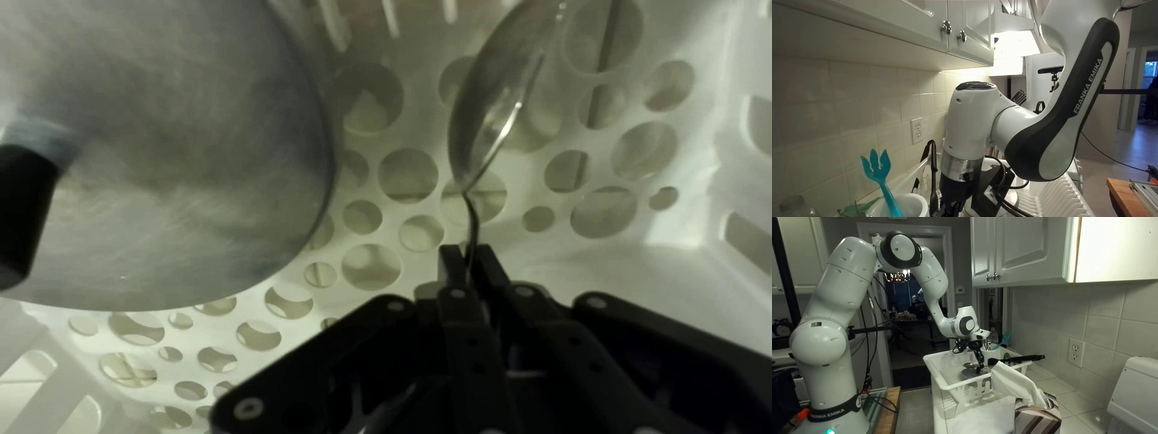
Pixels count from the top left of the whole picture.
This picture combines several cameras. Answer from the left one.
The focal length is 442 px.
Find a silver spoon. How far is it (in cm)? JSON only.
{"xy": [498, 98], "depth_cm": 14.0}
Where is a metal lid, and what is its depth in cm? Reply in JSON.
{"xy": [180, 180], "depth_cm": 12.3}
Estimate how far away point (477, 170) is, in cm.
15.4
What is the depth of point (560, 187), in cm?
16.3
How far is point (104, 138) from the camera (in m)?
0.112
